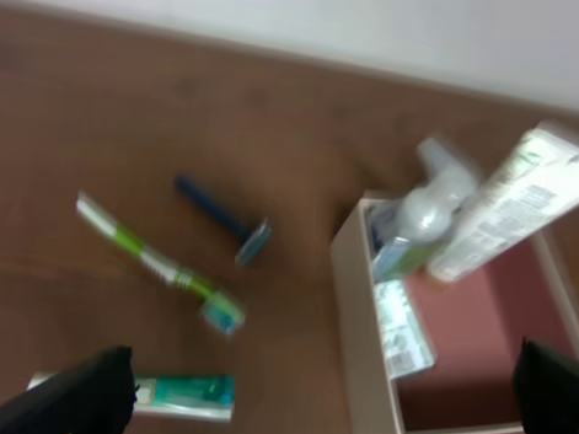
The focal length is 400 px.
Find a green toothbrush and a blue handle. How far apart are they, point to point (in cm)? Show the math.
Green toothbrush: at (221, 312), depth ≈ 35.3 cm
Blue handle: at (183, 183), depth ≈ 40.8 cm
Gap in the image plane ≈ 13.0 cm
Depth gap = 40.8 - 35.3 = 5.5 cm
Straight-line distance = sqrt(gap in the image plane^2 + depth gap^2) = sqrt(13.0^2 + 5.5^2) = 14.1 cm
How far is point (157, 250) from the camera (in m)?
0.38
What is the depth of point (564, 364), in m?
0.08
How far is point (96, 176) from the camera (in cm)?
39.8
